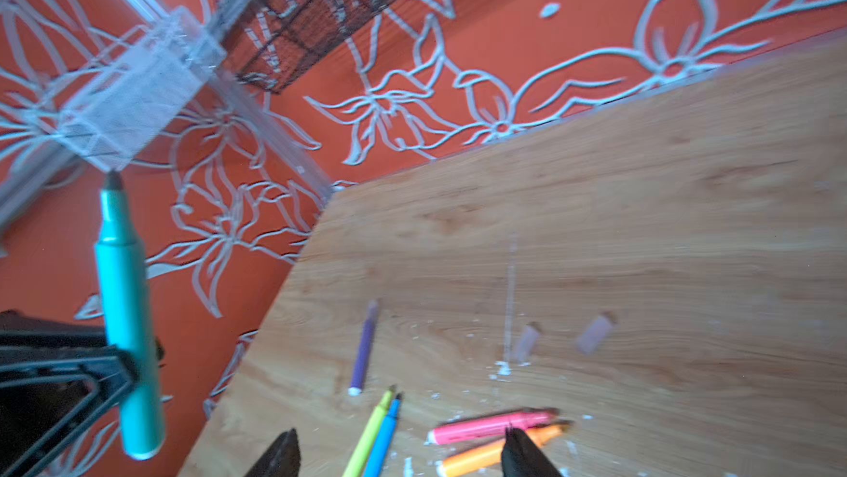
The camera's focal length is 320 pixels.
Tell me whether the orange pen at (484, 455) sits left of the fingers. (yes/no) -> no
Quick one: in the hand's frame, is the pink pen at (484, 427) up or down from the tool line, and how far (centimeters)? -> down: 18.1
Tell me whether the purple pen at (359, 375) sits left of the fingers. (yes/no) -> yes
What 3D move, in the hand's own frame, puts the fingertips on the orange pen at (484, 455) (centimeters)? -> right: 7.8; down: 19.1; forward: 12.4
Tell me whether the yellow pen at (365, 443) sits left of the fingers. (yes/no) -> yes
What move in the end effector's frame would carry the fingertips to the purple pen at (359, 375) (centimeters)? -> left: 5.4; down: 24.3; forward: 26.9
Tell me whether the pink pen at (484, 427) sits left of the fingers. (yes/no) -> no
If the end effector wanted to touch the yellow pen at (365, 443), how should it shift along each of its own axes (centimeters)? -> left: 3.8; down: 25.7; forward: 18.3
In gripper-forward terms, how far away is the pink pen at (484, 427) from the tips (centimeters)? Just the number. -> 14.3
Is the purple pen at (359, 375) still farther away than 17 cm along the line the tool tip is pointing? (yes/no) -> yes
